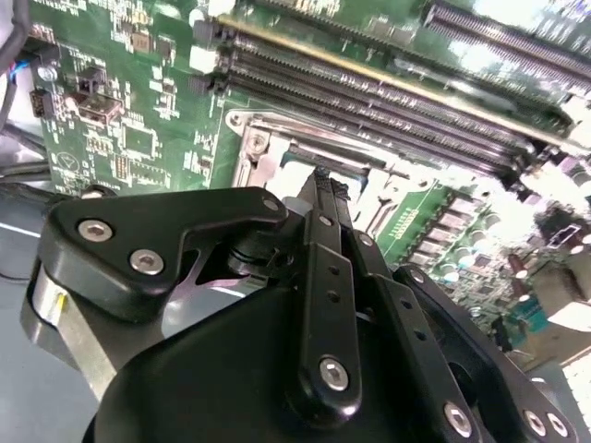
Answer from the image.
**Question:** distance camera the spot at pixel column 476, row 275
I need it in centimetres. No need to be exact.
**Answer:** 22 cm

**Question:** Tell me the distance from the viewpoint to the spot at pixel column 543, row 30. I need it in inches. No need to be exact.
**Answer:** 5 in

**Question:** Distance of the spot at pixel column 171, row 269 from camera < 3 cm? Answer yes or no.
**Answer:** no

